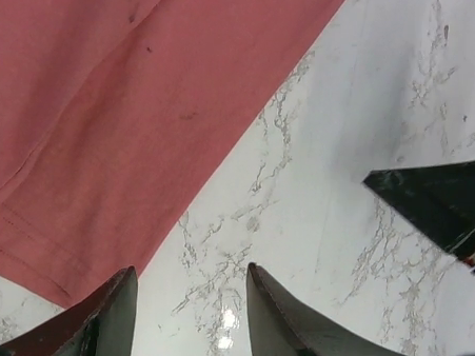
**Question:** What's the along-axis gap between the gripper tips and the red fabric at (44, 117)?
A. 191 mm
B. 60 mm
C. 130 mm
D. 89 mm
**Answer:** C.

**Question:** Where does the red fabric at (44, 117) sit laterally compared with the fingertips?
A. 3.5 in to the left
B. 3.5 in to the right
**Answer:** A.

